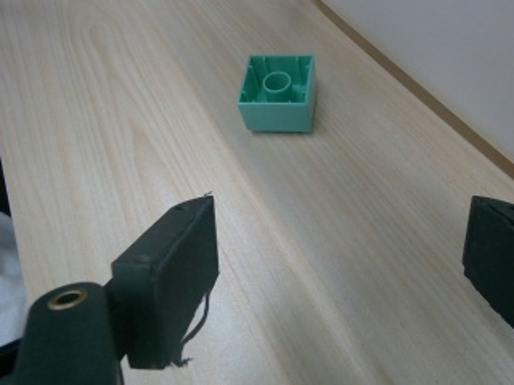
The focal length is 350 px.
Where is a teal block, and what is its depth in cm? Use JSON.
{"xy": [278, 92], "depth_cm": 15.7}
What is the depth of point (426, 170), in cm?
15.4
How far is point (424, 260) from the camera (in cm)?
13.5
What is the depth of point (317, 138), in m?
0.17
